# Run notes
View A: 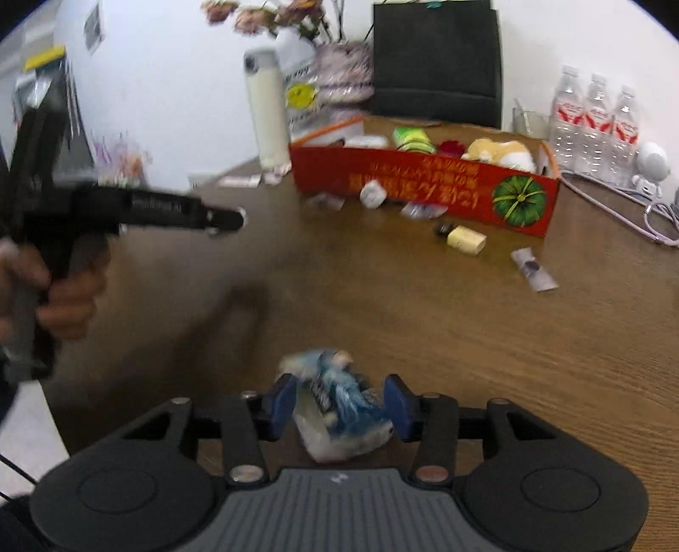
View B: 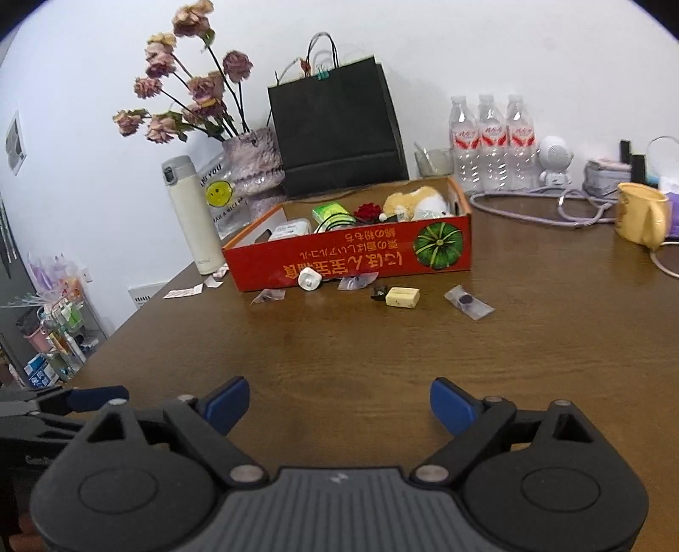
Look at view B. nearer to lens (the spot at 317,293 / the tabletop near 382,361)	tabletop near 382,361
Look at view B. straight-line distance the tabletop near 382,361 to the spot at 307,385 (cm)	6.8
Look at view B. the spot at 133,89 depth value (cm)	67.3
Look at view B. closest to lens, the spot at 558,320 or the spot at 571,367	spot at 571,367
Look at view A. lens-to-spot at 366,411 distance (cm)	12.2
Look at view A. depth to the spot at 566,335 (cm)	19.0
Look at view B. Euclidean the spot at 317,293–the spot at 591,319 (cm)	31.8
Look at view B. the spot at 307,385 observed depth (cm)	26.4
